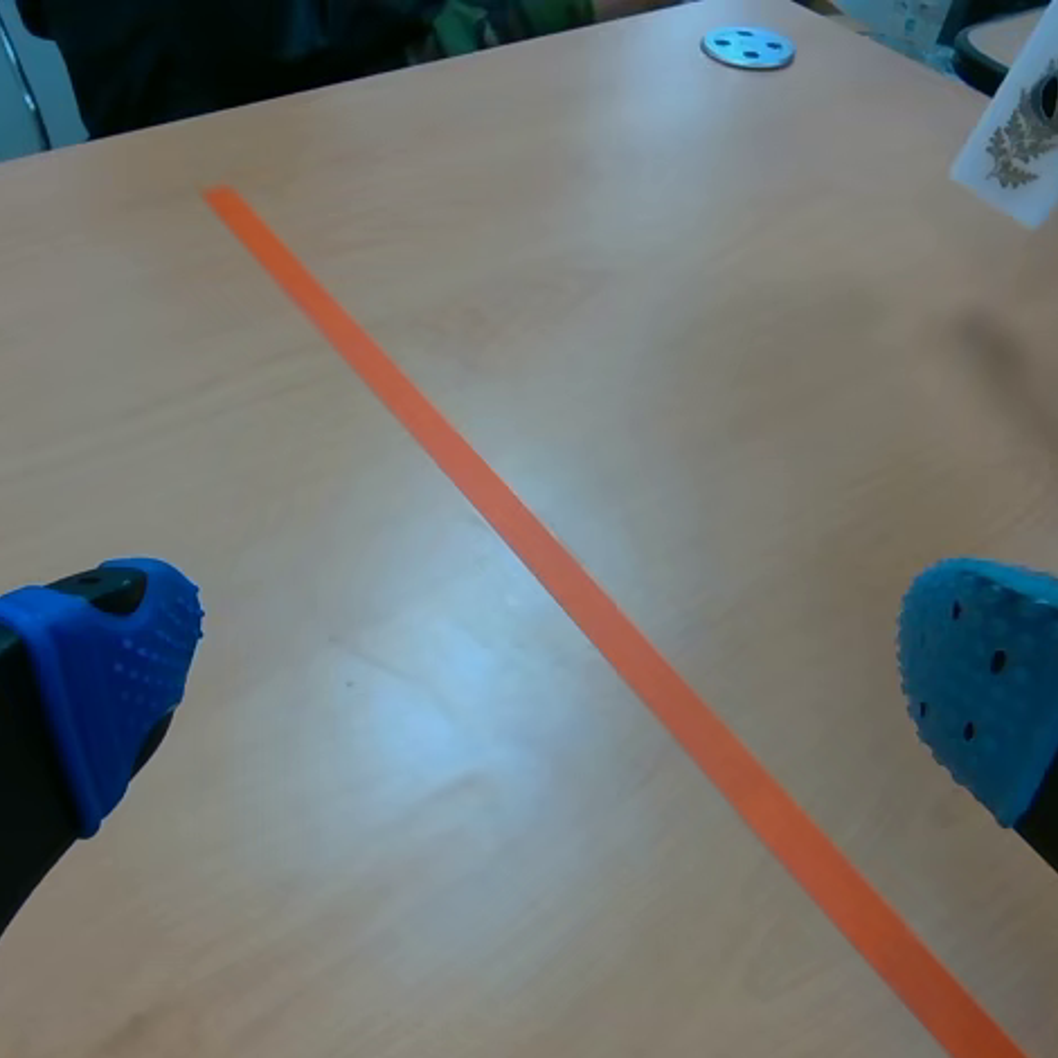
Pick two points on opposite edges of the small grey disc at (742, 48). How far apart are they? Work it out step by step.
True span ~ 7.1 cm
Opposite edges: (703, 48), (793, 48)
Span in the image = 793 - 703 = 90 px
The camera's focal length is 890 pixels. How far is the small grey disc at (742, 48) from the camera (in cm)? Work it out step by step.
Depth = focal length * true span / span in the image = 890 * 7.1 / 90 = 70.2 cm
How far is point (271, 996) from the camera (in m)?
0.267
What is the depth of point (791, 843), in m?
0.302
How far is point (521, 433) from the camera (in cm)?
41.5
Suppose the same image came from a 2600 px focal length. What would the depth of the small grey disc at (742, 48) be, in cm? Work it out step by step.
Depth = focal length * true span / span in the image = 2600 * 7.1 / 90 = 205.1 cm
